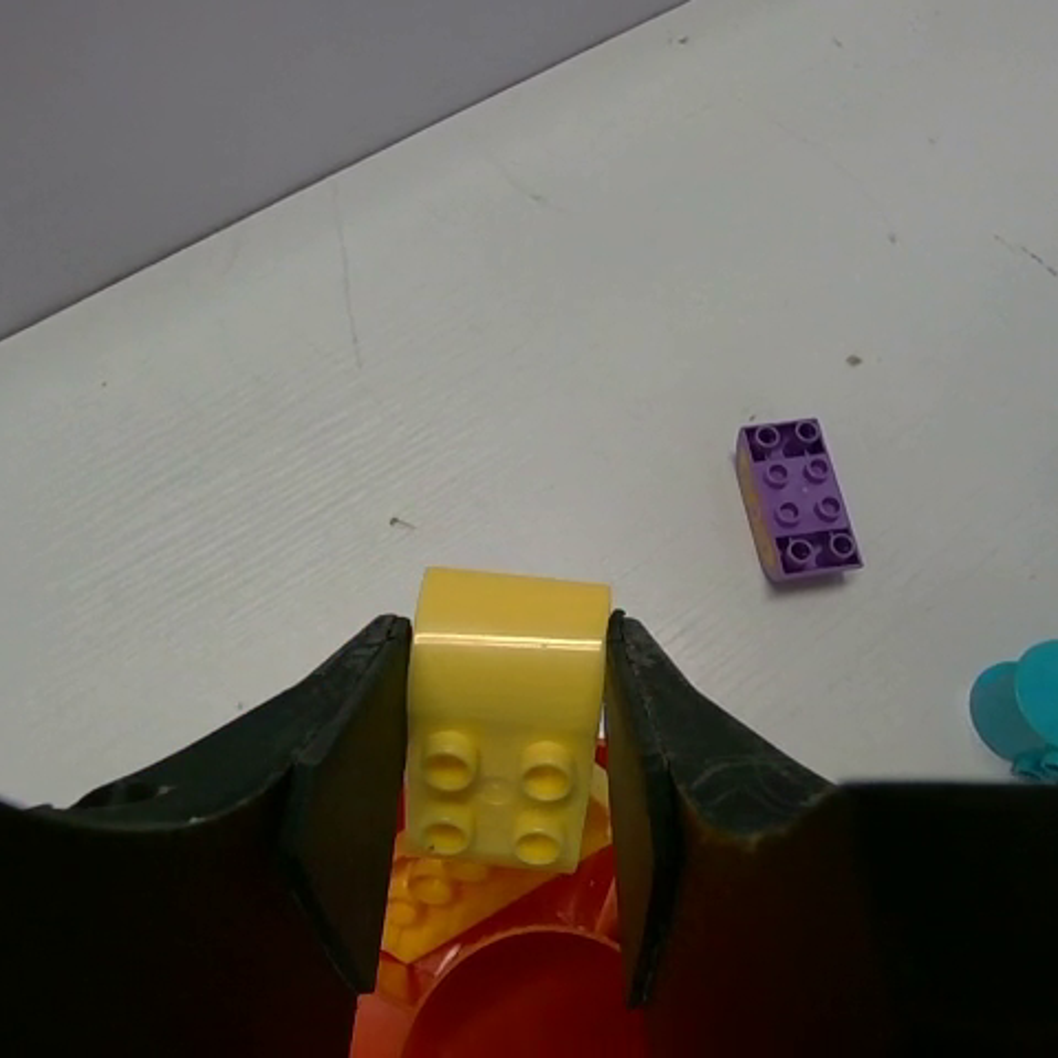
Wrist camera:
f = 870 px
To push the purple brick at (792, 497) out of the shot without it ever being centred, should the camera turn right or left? left
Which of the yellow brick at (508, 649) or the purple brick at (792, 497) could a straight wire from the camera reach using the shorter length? the yellow brick
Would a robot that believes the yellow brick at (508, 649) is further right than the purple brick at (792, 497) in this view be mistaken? yes
